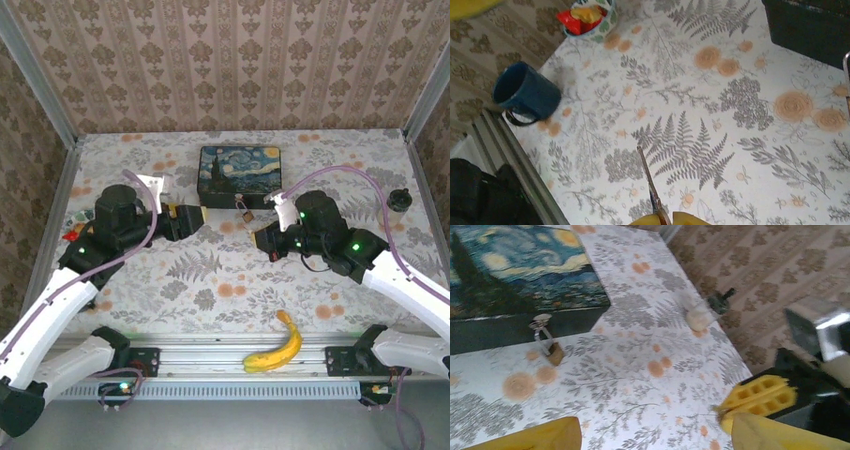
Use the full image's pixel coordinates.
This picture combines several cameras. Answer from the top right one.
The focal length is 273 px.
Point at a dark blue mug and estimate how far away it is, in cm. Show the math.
Pixel: (526, 92)
Endpoints: (498, 76), (549, 116)
Size in pixels = √((549 - 498)² + (116 - 76)²) = 65 px
Actual size ≈ 11.7 cm
Distance from the camera = focal length · actual size / size in pixels = 273 · 11.7 / 65 = 49.1 cm
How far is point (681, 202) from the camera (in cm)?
33.5
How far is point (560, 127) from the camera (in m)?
0.498
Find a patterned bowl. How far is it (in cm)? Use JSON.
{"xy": [608, 19], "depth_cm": 49.2}
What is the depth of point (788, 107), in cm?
32.4
